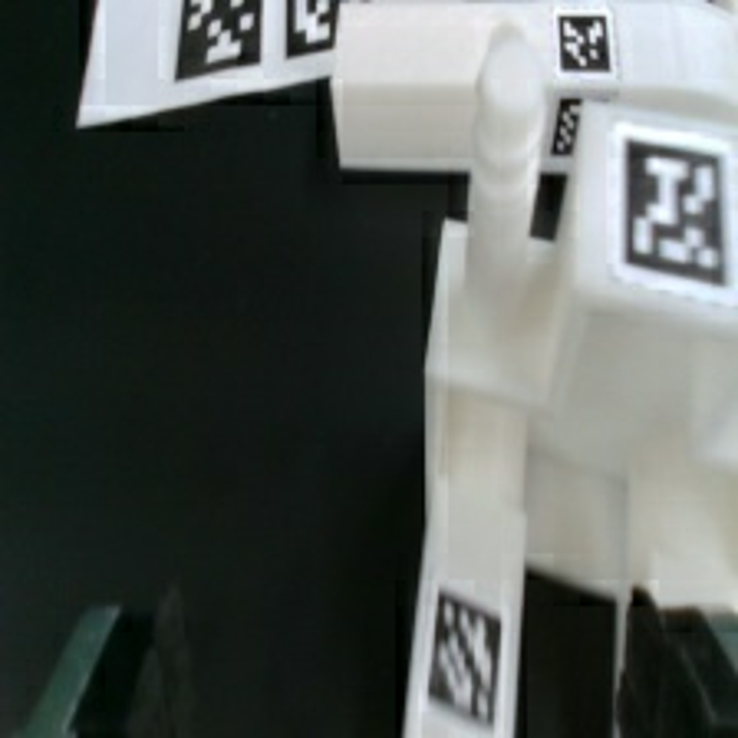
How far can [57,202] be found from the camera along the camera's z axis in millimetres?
265

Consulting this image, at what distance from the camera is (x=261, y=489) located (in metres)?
0.209

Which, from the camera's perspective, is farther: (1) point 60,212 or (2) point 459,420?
(1) point 60,212

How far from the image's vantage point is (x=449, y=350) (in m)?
0.137

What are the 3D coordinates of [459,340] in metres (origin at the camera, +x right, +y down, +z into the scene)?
(0.023, -0.003, 0.138)

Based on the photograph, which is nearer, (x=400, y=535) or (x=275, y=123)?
(x=400, y=535)

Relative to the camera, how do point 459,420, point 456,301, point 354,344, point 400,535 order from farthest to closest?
point 354,344
point 400,535
point 459,420
point 456,301

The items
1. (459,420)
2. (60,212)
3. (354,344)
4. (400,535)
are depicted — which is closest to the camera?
(459,420)

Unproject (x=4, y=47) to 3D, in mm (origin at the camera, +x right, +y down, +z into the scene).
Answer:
(-219, -105, 307)

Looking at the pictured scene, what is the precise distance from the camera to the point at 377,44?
9.18 inches

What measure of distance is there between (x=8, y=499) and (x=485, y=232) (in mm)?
211

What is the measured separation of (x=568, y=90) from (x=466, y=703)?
14.6cm

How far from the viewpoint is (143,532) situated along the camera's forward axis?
209mm

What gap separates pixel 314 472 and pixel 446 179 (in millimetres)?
101

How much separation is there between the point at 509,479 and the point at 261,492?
3.81 inches

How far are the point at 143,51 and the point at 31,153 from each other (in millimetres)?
66

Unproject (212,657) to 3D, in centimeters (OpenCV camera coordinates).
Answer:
(-5.9, 6.1, 19.2)

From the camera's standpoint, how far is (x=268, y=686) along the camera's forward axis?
0.614 ft

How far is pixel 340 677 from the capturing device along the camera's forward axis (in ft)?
0.609

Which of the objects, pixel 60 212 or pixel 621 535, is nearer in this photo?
pixel 621 535

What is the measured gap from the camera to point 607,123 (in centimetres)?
11.7

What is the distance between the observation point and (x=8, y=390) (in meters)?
0.234

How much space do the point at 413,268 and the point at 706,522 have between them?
123 mm
